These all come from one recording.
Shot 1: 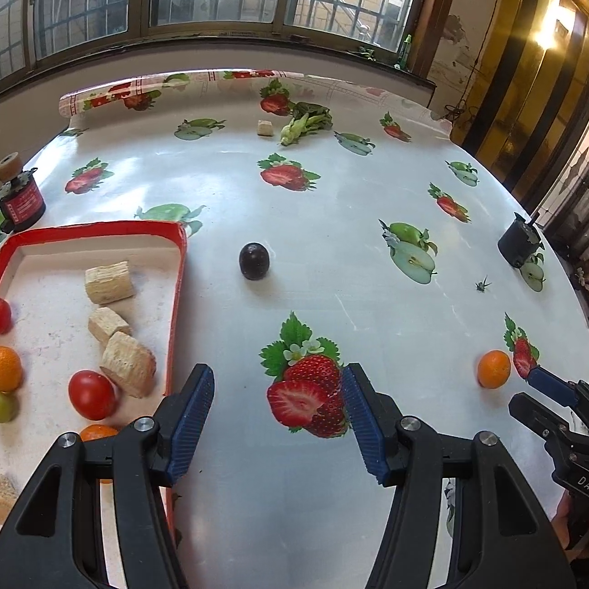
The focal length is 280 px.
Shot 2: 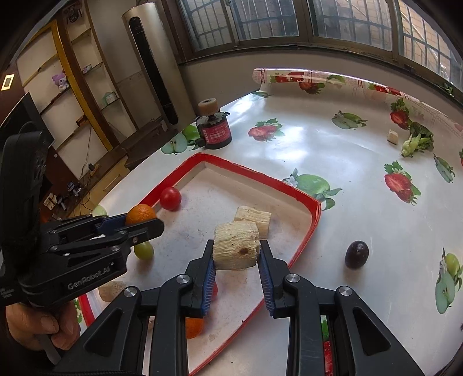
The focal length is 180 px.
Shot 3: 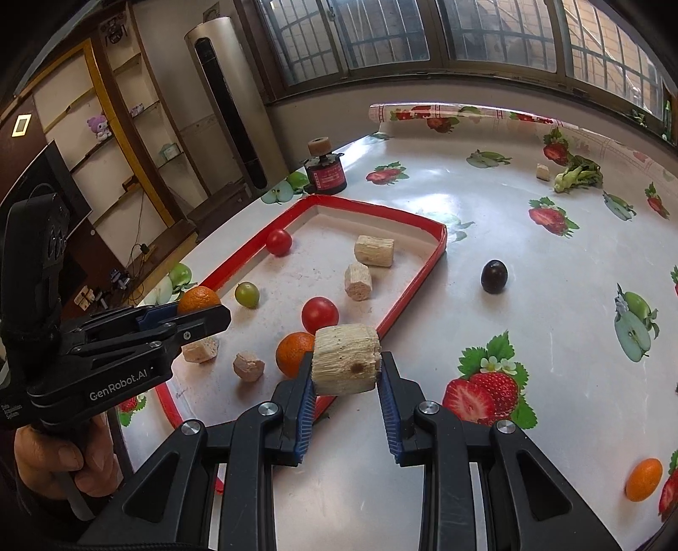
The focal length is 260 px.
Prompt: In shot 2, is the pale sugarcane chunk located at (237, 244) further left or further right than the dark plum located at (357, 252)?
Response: left

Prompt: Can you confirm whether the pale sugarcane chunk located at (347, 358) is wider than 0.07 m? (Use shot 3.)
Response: No.

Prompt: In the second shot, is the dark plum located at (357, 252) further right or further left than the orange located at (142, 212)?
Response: right

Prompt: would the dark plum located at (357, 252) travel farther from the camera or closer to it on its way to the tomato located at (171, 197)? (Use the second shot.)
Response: farther

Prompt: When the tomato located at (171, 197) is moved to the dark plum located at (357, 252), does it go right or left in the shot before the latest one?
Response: right

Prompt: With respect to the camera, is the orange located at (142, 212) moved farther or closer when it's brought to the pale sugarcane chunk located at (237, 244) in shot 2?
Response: closer

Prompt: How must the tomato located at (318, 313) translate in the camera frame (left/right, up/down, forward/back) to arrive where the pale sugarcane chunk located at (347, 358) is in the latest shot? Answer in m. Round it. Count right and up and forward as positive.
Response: (+0.02, -0.01, -0.10)

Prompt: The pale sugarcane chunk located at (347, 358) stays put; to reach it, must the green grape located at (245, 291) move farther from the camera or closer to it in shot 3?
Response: closer

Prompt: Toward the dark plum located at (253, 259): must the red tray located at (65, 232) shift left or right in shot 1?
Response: right

